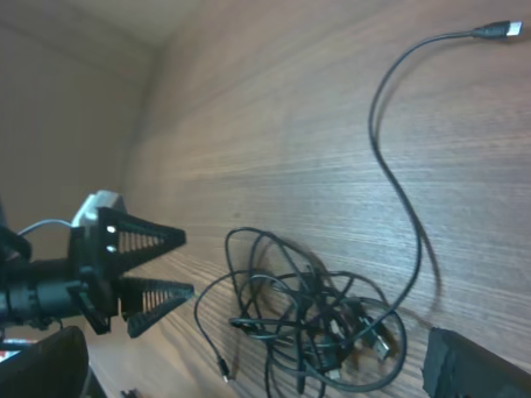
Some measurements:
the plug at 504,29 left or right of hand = Right.
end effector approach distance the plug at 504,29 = 20.2 cm.
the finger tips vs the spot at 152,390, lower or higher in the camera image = Higher.
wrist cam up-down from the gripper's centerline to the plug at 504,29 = 7.6 cm up.
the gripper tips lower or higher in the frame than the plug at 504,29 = Lower.
